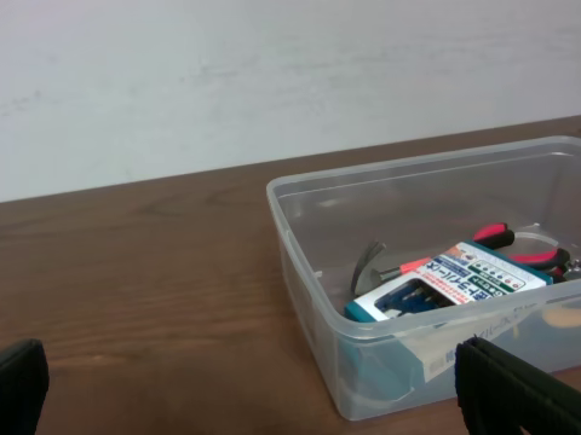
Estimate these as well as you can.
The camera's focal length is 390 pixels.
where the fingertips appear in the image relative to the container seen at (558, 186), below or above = below
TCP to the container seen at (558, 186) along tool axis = 0.287 m
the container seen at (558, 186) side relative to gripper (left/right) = right
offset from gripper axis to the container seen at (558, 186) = right by 0.289 m and down by 0.068 m
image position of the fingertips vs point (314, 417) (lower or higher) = higher
